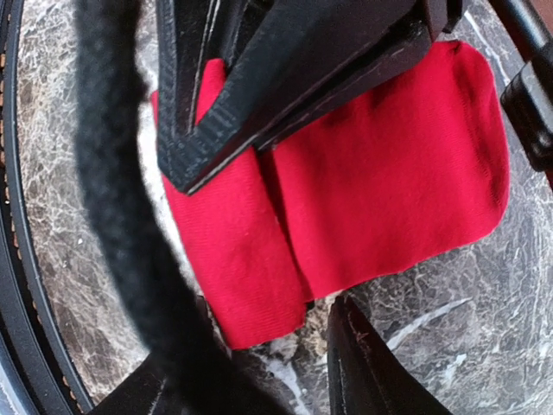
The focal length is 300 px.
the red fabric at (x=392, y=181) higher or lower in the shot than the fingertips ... Higher
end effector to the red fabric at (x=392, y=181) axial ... 38 millimetres
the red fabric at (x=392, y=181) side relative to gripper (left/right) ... Right
